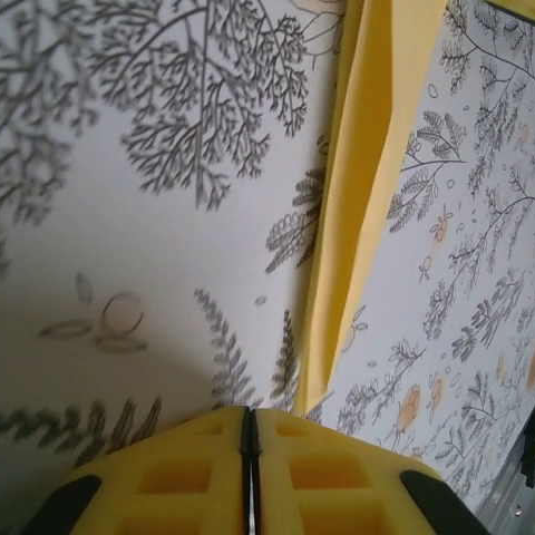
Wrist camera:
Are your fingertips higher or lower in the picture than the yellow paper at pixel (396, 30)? Lower
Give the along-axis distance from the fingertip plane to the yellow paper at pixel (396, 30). 4.7 cm
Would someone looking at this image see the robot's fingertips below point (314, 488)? No
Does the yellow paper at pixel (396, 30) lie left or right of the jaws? Right
